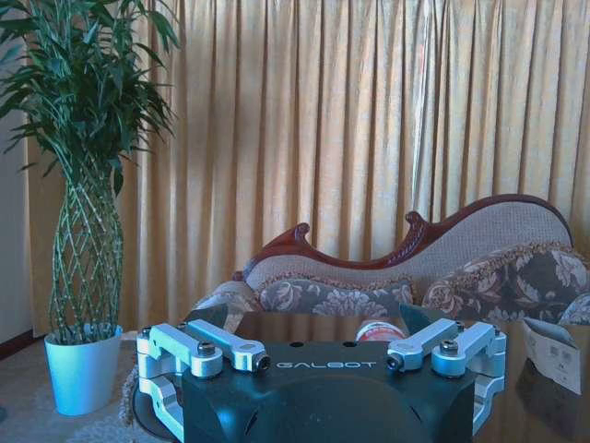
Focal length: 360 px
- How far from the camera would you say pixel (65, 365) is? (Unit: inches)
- 63.7 inches
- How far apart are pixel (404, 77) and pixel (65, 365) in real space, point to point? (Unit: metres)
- 2.419 metres
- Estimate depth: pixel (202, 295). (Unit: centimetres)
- 241.7 centimetres
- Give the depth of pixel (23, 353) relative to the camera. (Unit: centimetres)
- 223.7 centimetres
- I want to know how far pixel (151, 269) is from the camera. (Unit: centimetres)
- 236.9 centimetres
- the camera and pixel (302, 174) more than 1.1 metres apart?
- yes
